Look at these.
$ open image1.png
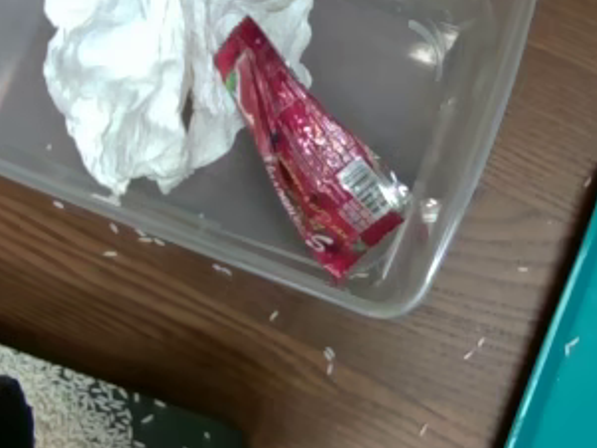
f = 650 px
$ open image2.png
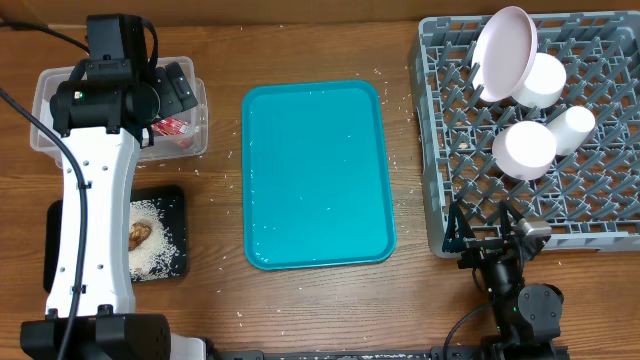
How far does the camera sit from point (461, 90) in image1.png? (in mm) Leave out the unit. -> 360
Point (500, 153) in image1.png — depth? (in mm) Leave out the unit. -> 364
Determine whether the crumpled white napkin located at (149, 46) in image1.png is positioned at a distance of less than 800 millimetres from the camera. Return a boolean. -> true
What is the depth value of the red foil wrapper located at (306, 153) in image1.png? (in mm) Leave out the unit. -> 337
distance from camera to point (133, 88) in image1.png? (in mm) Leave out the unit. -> 350
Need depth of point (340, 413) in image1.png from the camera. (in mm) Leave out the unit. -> 352
